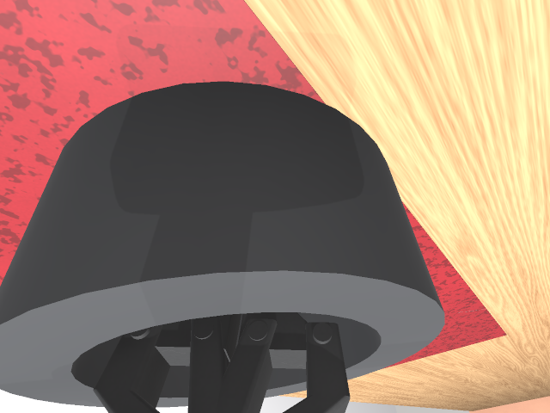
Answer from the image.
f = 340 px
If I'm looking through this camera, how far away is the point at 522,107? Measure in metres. About 0.088 m.
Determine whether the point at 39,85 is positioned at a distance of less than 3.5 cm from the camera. Nope.
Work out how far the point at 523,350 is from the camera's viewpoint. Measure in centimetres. About 36.5 cm.
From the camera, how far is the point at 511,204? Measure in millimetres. About 125 mm.
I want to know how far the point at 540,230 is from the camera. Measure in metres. About 0.144 m.
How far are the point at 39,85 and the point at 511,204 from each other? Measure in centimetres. About 15.5 cm.
